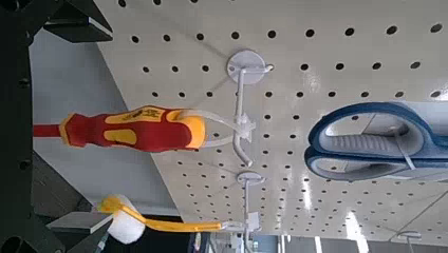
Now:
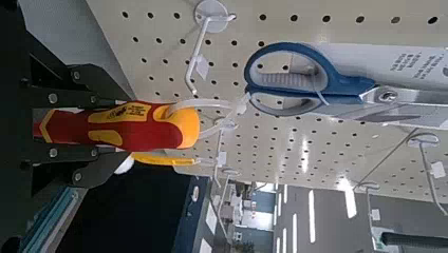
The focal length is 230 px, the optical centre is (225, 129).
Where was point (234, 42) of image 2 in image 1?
[268, 94]
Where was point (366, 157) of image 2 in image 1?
[407, 205]
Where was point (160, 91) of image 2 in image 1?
hidden
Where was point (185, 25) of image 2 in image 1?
[214, 78]
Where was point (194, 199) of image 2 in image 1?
[197, 248]
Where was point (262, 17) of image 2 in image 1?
[304, 67]
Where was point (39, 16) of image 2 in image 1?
[46, 73]
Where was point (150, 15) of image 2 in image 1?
[175, 69]
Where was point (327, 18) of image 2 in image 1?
[377, 65]
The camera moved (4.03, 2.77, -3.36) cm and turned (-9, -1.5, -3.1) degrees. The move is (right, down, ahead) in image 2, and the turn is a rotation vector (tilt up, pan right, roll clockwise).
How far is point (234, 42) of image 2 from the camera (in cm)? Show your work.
Same point in image 1: (268, 94)
Lens distortion: small
Corrected for the turn = (268, 94) rotated by (9, 1.5, 3.1) degrees = (279, 58)
Parallax in x = 279 - 234 = 45 px
Pixels from centre = 279 - 225 = 54 px
Depth = (focal length * move right - pixels from centre * move ahead) / parallax = (230 * 4.03 - 54 * (-3.36)) / 45 = (926.9 - (-181.44)) / 45 = 1108.34 / 45 = 24.6 cm
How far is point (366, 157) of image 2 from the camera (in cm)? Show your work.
Same point in image 1: (407, 205)
Lens distortion: small
Corrected for the turn = (407, 205) rotated by (9, 1.5, 3.1) degrees = (406, 177)
Parallax in x = 406 - 366 = 40 px
Pixels from centre = 406 - 225 = 181 px
Depth = (focal length * move right - pixels from centre * move ahead) / parallax = (230 * 4.03 - 181 * (-3.36)) / 40 = (926.9 - (-608.16)) / 40 = 1535.06 / 40 = 38.4 cm
